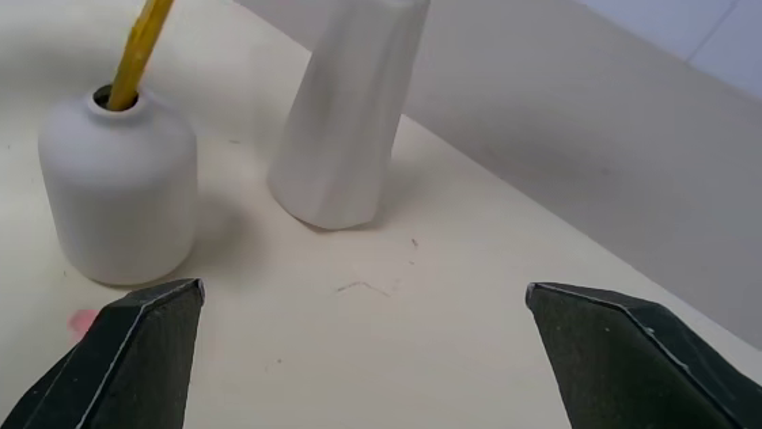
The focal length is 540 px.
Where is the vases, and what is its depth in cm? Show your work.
Location: (117, 197)
Endpoints: (46, 190), (197, 186)
Apparent span = √((197 − 46)² + (190 − 186)²) = 151 px
True span ≈ 6.7 cm
Distance from the camera = focal length × true span / apparent span = 540 × 6.7 / 151 = 24.0 cm
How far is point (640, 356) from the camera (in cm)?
7.0
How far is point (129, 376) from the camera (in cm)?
6.7
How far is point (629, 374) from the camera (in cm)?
7.2
